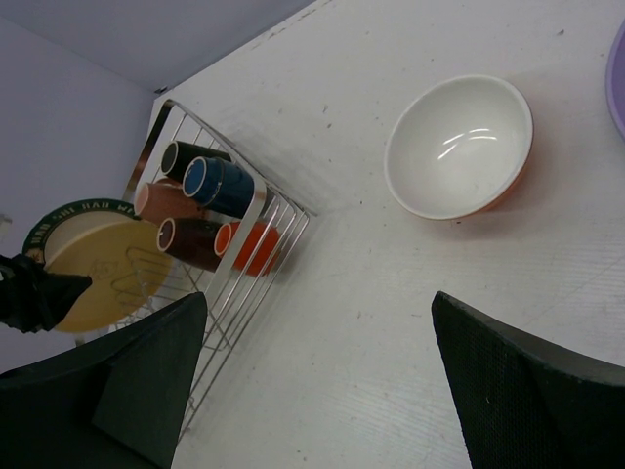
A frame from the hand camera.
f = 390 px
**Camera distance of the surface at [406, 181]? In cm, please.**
33 cm.

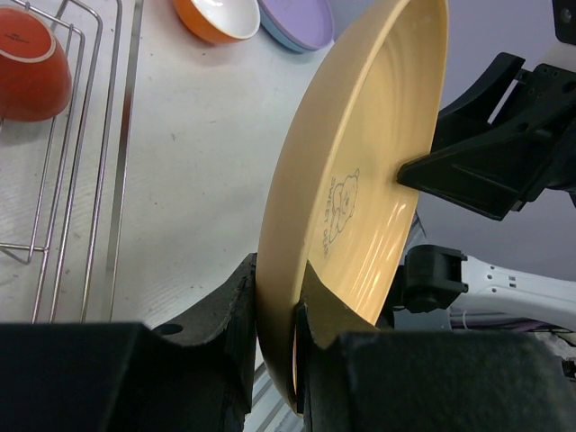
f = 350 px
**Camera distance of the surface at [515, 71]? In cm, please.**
26 cm.

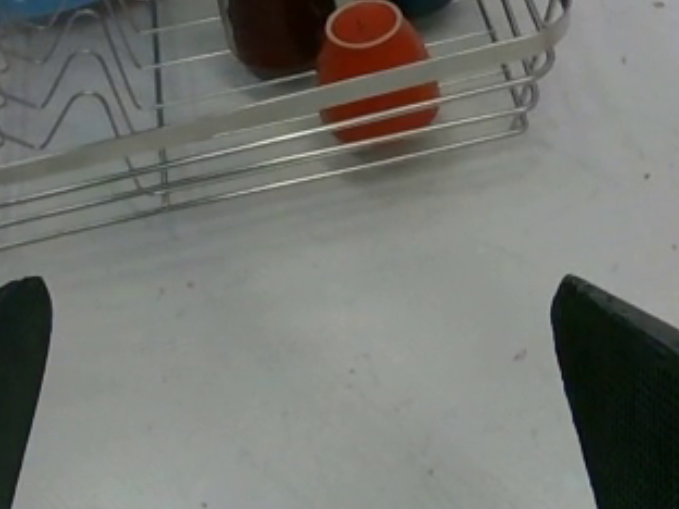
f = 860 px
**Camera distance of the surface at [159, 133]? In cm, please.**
42 cm.

